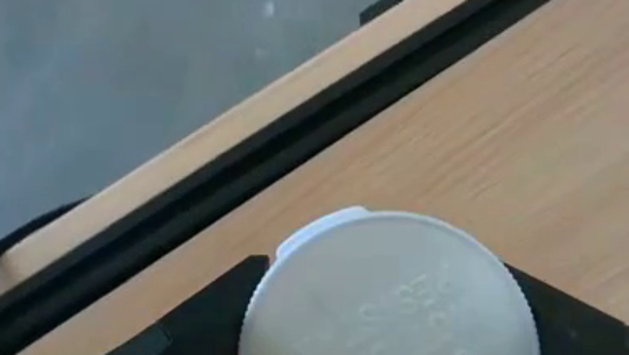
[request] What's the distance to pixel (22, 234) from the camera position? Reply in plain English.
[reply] I'd estimate 24.6 cm.
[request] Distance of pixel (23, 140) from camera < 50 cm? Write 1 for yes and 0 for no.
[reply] 0
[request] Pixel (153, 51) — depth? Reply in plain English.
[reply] The camera is 118.9 cm from pixel (153, 51).
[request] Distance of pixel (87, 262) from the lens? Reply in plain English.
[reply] Roughly 21.7 cm from the viewpoint.
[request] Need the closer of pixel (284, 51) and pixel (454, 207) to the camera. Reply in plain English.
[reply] The nearer one is pixel (454, 207).
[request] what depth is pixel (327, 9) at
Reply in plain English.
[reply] Looks like 113.6 cm.
